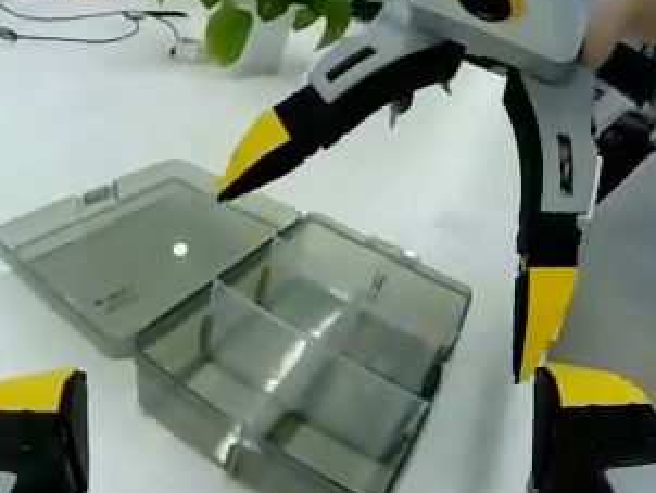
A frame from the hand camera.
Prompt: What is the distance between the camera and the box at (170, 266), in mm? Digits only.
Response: 243

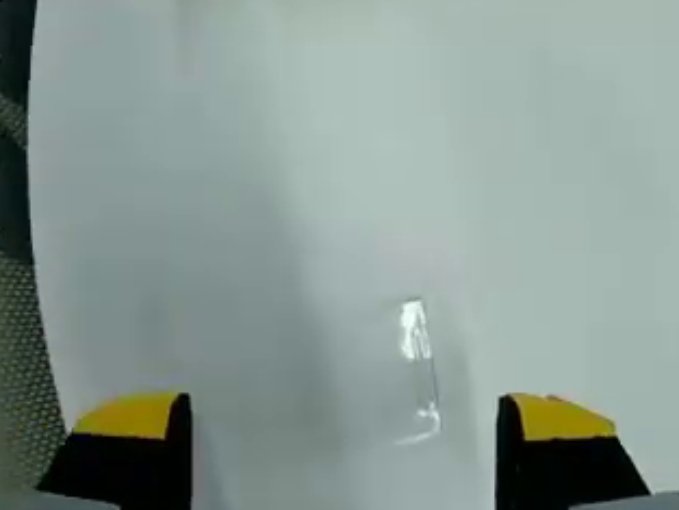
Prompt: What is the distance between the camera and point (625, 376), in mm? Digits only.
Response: 148

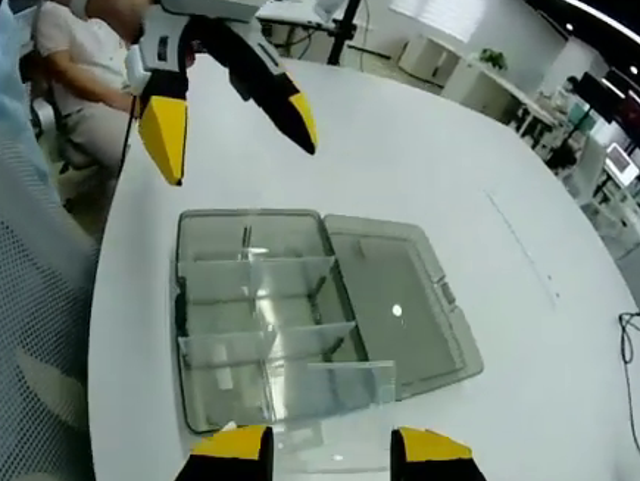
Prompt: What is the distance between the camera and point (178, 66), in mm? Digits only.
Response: 146

